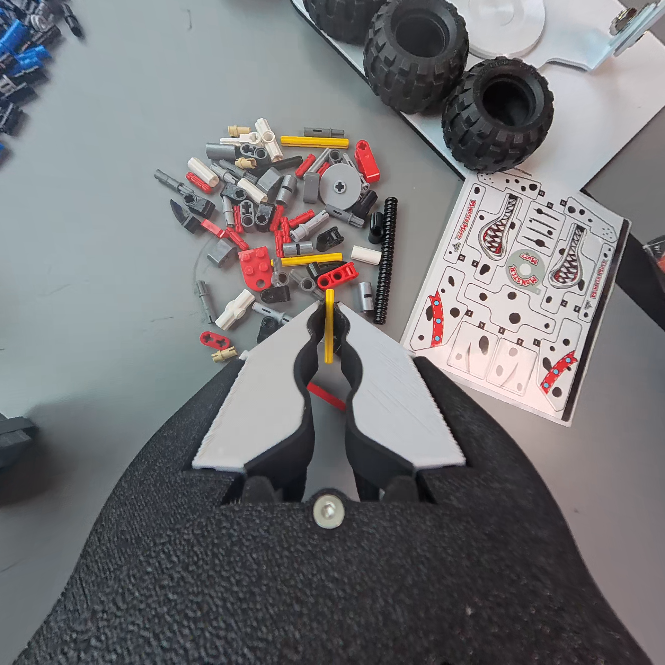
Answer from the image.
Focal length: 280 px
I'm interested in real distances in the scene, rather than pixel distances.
straight-line distance the spot at pixel x=604, y=277 to the spot at pixel x=619, y=427 - 9 centimeters
range to the spot at pixel x=383, y=388 - 8 centimeters
d(the spot at pixel x=38, y=61, the spot at pixel x=204, y=300) - 16 centimeters
depth to the spot at pixel x=41, y=188 - 15 centimeters
the spot at pixel x=513, y=119 distance from the spot at pixel x=383, y=388 - 18 centimeters
